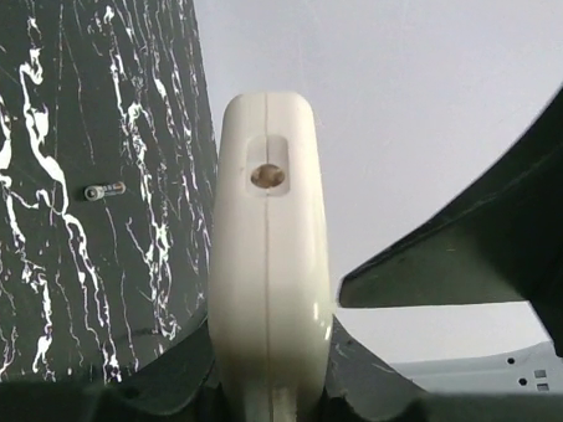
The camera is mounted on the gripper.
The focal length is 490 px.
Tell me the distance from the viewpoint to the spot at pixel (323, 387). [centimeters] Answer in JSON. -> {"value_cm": 7.8}
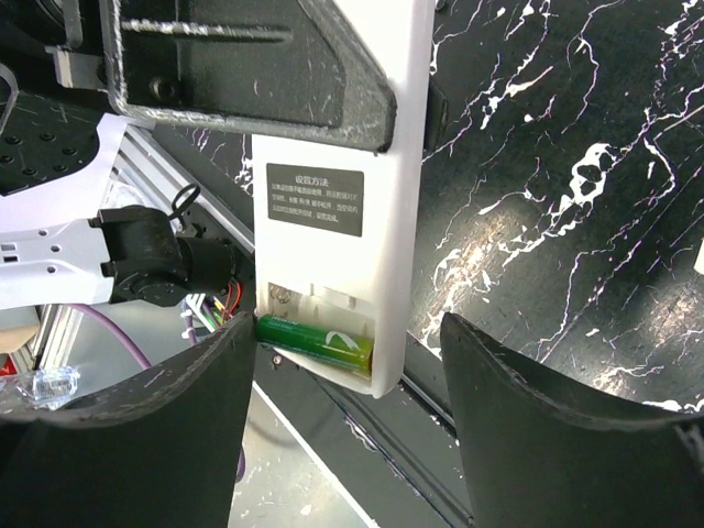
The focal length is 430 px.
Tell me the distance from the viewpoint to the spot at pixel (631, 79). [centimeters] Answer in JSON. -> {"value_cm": 28.6}
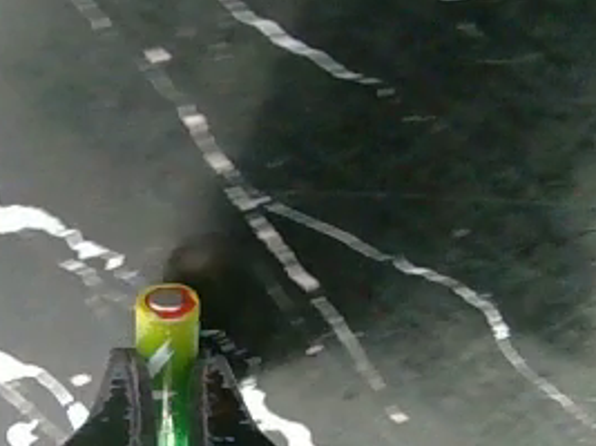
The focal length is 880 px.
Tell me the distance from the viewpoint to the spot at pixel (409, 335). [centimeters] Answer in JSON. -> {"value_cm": 13.4}
